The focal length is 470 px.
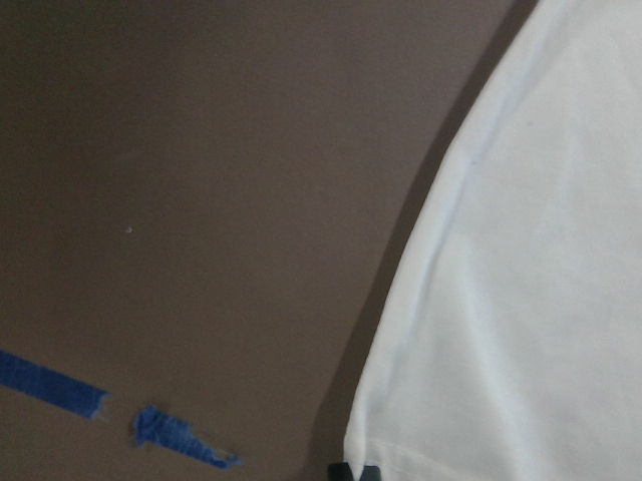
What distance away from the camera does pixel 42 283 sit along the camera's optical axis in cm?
14.8

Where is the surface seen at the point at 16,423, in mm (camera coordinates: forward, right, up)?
(147, -96, -57)

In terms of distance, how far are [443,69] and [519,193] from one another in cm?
5.0

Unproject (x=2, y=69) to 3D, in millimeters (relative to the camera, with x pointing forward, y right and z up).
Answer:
(148, -102, 55)

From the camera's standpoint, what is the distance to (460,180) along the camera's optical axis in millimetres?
161

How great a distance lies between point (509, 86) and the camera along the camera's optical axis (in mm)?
163

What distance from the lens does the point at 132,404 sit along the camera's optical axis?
0.15 m

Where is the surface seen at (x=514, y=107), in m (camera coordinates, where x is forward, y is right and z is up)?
(0.163, 0.067, 0.047)

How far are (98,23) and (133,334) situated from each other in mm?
101

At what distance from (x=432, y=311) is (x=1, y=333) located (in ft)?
0.46

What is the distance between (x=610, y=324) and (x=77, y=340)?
0.593ft

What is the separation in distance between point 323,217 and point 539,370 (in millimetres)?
92

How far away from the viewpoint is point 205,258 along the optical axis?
0.15m

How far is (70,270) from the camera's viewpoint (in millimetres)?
149

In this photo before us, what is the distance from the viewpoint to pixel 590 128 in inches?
6.53

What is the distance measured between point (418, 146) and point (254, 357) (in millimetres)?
90

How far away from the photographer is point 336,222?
0.514 ft

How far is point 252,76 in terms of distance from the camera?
0.15m
